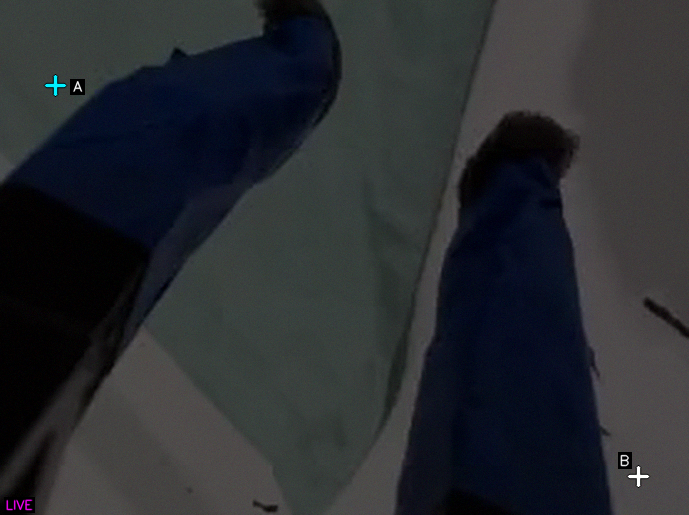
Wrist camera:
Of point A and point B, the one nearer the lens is point B.
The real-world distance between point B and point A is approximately 9 inches.
